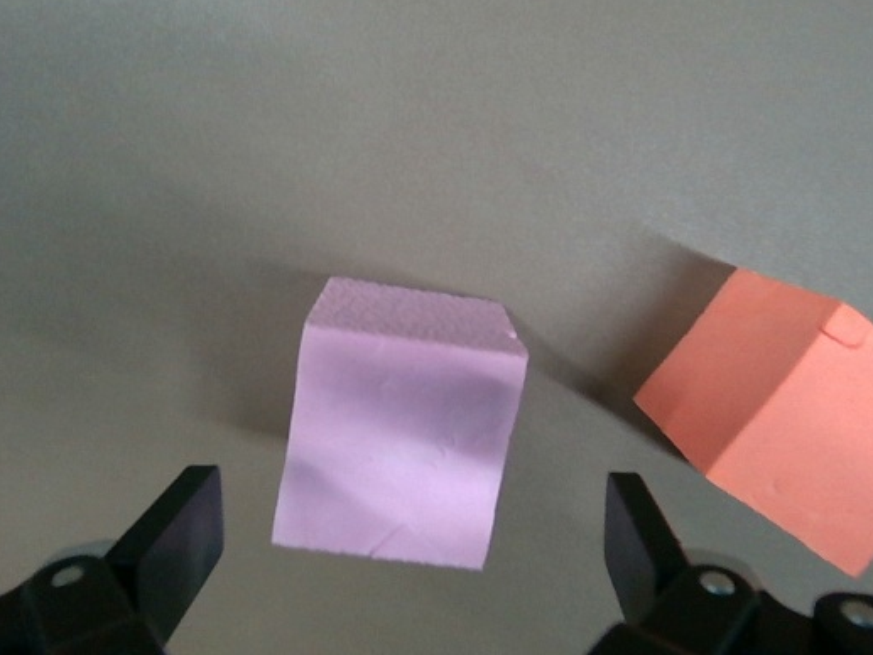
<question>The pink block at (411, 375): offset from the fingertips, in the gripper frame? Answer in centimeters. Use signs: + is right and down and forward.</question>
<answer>-0.1, -3.0, 1.0</answer>
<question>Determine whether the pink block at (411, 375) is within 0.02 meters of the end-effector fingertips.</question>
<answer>No</answer>
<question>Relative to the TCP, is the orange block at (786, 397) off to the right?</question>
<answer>Yes</answer>
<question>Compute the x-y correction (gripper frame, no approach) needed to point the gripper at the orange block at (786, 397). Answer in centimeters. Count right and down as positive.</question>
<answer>10.1, -2.2</answer>
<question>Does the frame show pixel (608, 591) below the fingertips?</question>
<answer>Yes</answer>
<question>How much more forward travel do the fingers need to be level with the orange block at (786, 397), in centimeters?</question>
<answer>1.7</answer>
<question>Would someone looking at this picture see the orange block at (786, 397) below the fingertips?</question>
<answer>No</answer>
